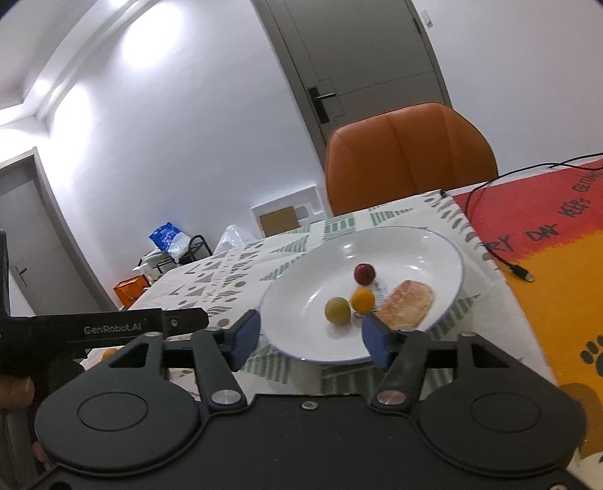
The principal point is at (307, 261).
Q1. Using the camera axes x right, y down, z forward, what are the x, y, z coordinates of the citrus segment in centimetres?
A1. (8.8, 4.9, 23.6)

